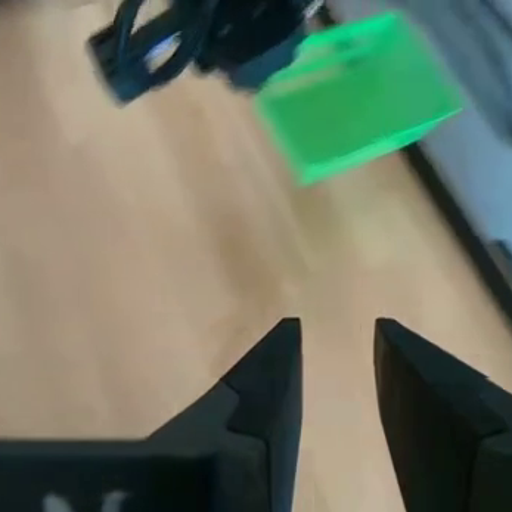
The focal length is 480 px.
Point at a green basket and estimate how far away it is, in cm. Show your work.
Position in the image: (365, 93)
Edge pixels: (319, 32), (387, 153)
Size in pixels = √((387 − 319)² + (153 − 32)²) = 139 px
Physical size ≈ 13.6 cm
Depth = focal length × physical size / size in pixels = 480 × 13.6 / 139 = 47.0 cm
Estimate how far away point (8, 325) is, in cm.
43.5
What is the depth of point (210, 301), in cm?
46.6
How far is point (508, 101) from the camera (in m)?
1.846
